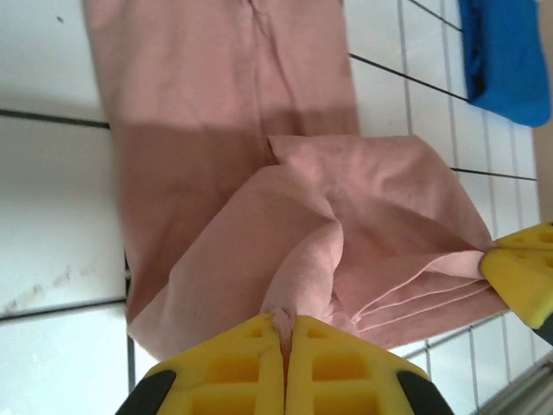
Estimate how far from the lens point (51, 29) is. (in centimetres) 18.2 centimetres
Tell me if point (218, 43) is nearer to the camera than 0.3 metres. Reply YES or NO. YES
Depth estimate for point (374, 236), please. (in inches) 8.3 inches
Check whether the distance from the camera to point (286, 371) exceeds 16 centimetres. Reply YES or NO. NO
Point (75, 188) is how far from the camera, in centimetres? 18.3 centimetres
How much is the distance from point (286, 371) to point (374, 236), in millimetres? 157 millimetres
